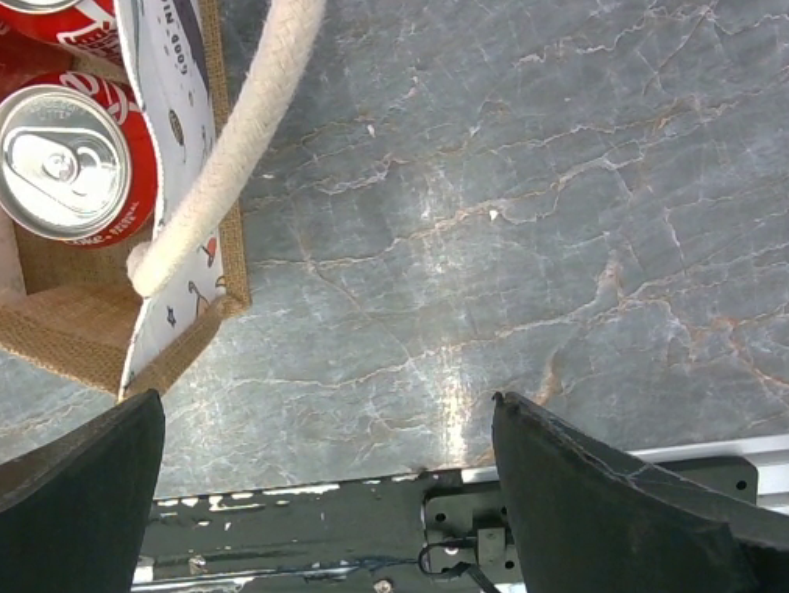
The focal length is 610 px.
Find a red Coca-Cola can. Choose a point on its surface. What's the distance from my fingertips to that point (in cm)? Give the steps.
Where the fingertips would meet: pixel (325, 414), depth: about 14.9 cm
Red Coca-Cola can: pixel (69, 147), depth: about 21.5 cm
Forward = object depth - fingertip depth = 21.5 - 14.9 = 6.6 cm
Right of the fingertips: about -9.2 cm
Down from the fingertips: about -8.7 cm
Straight-line distance = sqrt(forward^2 + right^2 + down^2) = sqrt(6.6^2 + (-9.2)^2 + (-8.7)^2) = 14.3 cm
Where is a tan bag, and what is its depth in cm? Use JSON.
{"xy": [72, 326], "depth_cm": 23.2}
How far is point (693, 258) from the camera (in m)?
0.332
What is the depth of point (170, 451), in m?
0.380
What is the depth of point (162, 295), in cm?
24.8
